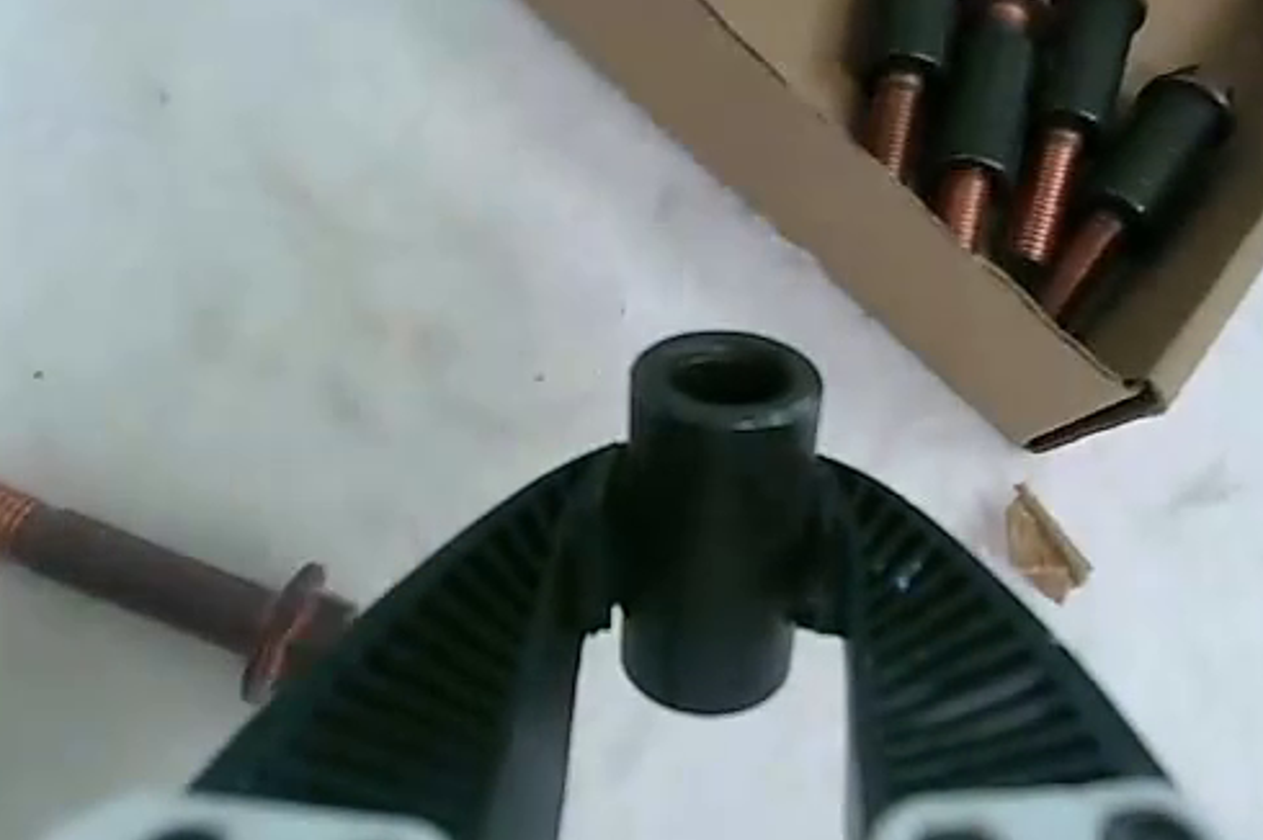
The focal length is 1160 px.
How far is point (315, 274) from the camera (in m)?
0.207
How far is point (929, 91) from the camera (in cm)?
26.3
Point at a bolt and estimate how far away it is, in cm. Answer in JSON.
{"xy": [119, 570], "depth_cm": 17.5}
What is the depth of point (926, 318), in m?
0.230
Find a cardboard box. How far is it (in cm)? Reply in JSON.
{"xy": [751, 117], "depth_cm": 22.4}
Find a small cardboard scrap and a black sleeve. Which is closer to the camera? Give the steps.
Small cardboard scrap: pixel (1040, 544), depth ≈ 22.7 cm
Black sleeve: pixel (720, 516), depth ≈ 11.8 cm
Depths: 11.8 < 22.7
Closer: black sleeve
